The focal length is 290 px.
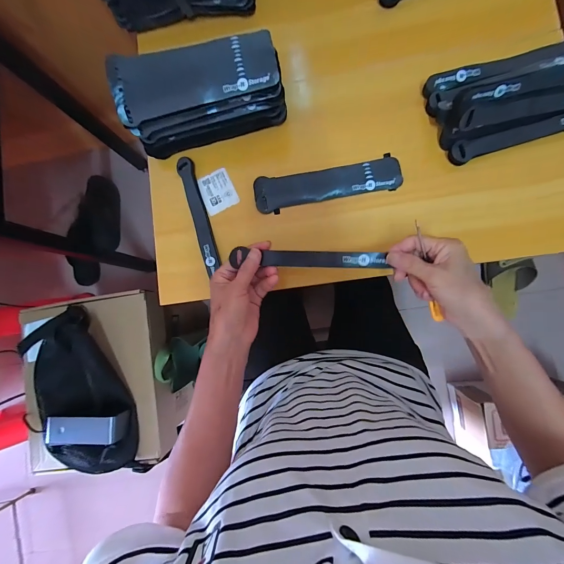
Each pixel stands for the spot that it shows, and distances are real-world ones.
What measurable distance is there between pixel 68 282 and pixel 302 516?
1.186 m

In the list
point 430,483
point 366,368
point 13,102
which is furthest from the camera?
point 13,102

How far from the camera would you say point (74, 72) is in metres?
0.678

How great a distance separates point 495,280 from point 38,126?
1.403 m

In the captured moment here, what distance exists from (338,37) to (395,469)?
575mm

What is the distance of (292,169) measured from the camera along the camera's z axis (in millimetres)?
439

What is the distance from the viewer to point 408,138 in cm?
43.5

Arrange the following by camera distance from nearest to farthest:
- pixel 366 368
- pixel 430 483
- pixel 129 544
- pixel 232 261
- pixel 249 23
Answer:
pixel 430 483, pixel 129 544, pixel 232 261, pixel 366 368, pixel 249 23

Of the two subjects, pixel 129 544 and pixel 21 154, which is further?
pixel 21 154

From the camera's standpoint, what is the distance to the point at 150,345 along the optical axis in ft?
1.865

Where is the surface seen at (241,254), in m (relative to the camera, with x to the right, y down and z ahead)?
(-0.049, -0.033, 0.356)

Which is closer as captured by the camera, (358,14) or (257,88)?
(257,88)

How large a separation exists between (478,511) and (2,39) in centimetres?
94.8

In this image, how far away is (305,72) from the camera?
492mm

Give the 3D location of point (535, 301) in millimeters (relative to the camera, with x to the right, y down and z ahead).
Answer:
(685, 53, 793)

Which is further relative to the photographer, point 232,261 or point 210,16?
point 210,16

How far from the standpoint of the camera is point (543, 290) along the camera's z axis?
0.788m

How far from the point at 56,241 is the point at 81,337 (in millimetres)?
573

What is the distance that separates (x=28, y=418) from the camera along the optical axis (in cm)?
57.7

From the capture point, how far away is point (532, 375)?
0.904 feet

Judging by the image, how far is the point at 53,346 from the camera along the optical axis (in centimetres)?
56.1

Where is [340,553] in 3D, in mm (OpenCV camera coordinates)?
(32, 147, 159)

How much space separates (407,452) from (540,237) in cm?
36.1
